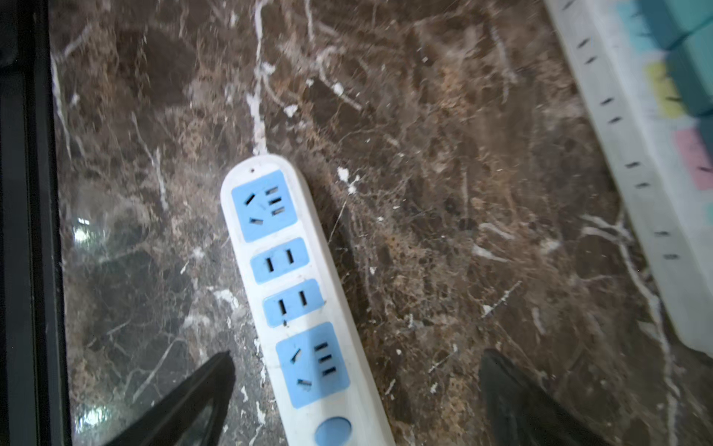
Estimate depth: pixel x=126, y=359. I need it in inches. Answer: 6.8 inches
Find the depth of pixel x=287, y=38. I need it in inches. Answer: 7.9 inches
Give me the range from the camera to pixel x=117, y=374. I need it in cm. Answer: 17.0 centimetres
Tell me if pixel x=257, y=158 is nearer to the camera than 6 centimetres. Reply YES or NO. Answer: NO
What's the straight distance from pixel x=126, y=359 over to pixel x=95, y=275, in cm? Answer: 6.1 centimetres
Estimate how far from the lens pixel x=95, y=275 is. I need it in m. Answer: 0.181 metres
